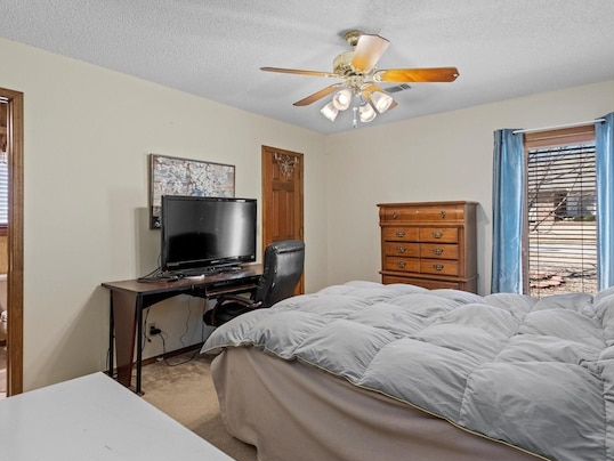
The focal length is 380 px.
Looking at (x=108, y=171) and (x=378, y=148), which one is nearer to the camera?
(x=108, y=171)

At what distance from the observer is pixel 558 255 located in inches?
148

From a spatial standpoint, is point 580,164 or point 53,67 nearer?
point 53,67

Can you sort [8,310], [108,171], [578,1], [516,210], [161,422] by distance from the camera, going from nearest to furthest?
[161,422] → [578,1] → [8,310] → [108,171] → [516,210]

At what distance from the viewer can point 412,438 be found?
1414 millimetres

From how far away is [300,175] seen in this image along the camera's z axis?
5.00 metres

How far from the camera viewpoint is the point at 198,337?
12.8 ft

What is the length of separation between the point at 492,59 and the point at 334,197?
2.77m

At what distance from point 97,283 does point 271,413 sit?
202 centimetres

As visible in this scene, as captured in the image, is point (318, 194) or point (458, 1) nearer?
point (458, 1)

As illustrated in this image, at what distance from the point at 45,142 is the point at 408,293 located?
285cm

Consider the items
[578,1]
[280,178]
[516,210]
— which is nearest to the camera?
[578,1]

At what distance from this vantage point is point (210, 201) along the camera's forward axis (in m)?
3.56

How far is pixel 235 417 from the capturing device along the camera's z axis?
2125 mm

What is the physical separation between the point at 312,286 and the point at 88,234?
9.41 feet

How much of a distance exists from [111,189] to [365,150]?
10.1 feet

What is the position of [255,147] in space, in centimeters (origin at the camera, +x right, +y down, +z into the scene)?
(-60, -96, 439)

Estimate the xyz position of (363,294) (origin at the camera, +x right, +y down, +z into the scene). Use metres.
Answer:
(0.36, 0.41, 2.45)

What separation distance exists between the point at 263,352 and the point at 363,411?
60 centimetres

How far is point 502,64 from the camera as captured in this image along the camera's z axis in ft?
9.81

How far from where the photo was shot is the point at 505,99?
12.7ft

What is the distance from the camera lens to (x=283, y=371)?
182 cm

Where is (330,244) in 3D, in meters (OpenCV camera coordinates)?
(0.33, 0.20, 5.38)
